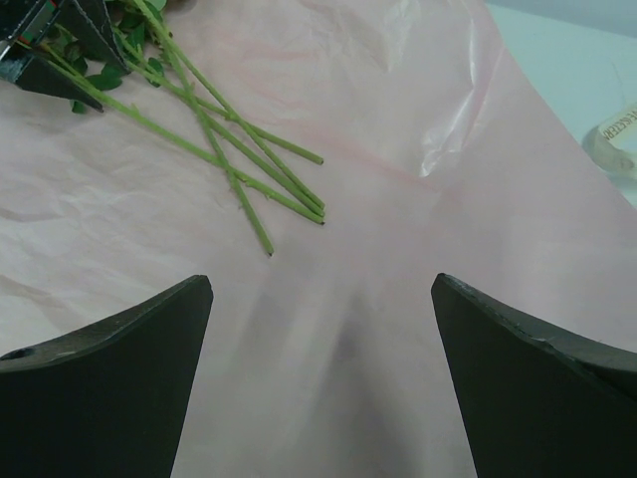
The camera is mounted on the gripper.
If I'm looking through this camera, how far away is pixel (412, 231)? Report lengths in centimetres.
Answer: 27 cm
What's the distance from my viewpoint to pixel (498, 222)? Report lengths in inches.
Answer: 11 in
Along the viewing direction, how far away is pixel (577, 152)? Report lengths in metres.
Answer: 0.30 m
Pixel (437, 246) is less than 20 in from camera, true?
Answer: yes
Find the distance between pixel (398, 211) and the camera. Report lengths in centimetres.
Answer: 28 cm
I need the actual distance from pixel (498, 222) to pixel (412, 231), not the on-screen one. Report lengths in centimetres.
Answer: 6 cm
